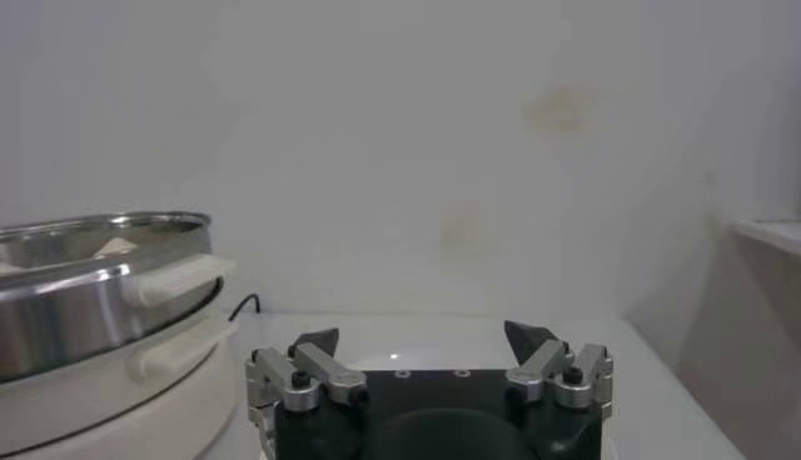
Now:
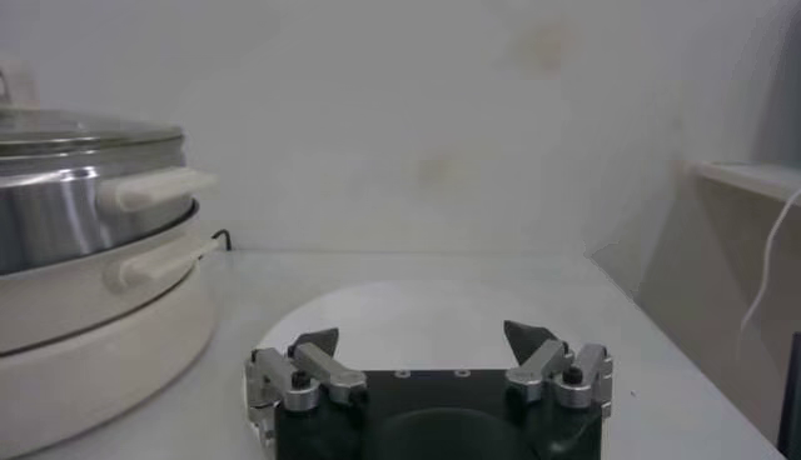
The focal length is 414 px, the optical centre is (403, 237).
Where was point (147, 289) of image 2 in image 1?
[165, 378]
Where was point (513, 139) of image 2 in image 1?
[536, 202]
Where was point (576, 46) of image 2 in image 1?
[595, 111]
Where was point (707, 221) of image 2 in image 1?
[753, 282]
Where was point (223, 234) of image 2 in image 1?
[252, 298]
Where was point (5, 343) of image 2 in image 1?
[37, 435]
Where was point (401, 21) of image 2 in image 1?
[420, 95]
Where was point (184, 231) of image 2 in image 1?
[208, 314]
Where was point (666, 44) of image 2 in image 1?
[690, 105]
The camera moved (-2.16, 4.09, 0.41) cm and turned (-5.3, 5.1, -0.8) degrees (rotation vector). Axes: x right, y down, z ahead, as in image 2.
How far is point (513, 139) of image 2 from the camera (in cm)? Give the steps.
In image 1: (536, 202)
Lens distortion: small
With the camera's turn undone = (536, 202) rotated by (5.3, -5.1, 0.8) degrees = (498, 166)
Parallax in y = 166 - 139 = 27 px
Pixels from centre = 166 - 237 = -71 px
Depth = (focal length * move down - pixels from centre * move ahead) / parallax = (414 * 4.09 - (-71) * 0.41) / 27 = (1693.26 - (-29.11)) / 27 = 1722.37 / 27 = 63.8 cm
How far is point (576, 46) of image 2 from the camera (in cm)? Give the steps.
In image 1: (595, 111)
Lens distortion: small
With the camera's turn undone = (595, 111) rotated by (5.3, -5.1, 0.8) degrees = (559, 76)
Parallax in y = 76 - 46 = 30 px
Pixels from centre = 76 - 237 = -161 px
Depth = (focal length * move down - pixels from centre * move ahead) / parallax = (414 * 4.09 - (-161) * 0.41) / 30 = (1693.26 - (-66.01)) / 30 = 1759.27 / 30 = 58.6 cm
